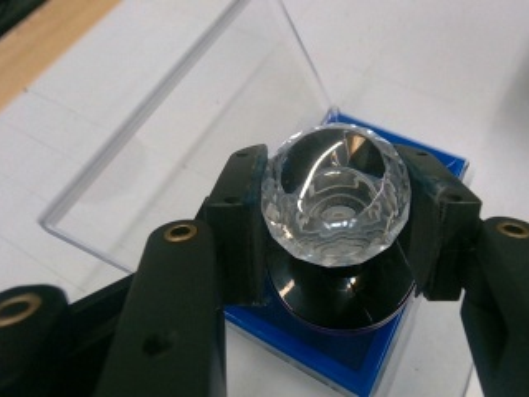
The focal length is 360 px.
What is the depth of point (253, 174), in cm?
9.5
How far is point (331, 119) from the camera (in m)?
0.213
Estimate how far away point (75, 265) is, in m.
0.202
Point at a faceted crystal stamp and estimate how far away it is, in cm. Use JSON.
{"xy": [336, 194], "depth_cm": 10.3}
